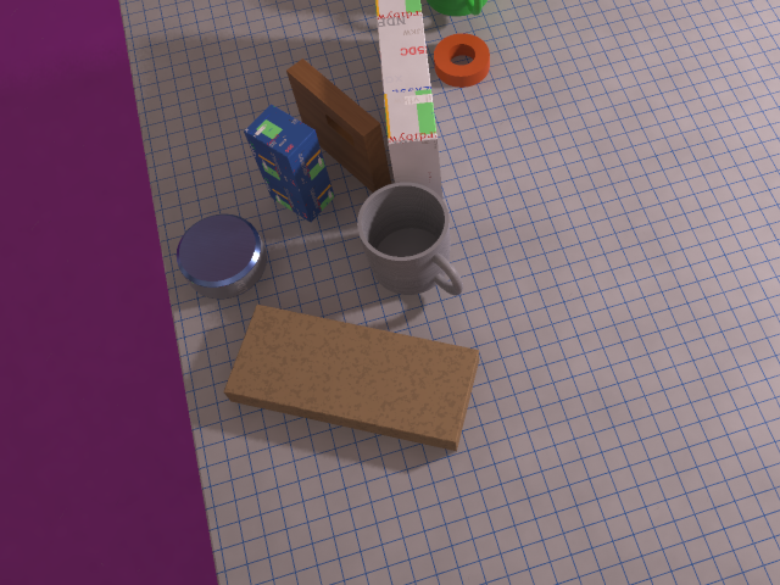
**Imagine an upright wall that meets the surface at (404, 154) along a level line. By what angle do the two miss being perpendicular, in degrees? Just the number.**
90

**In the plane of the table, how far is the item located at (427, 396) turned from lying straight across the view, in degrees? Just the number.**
16

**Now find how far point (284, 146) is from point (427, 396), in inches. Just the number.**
10.8

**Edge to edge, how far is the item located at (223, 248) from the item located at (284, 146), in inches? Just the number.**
1.8

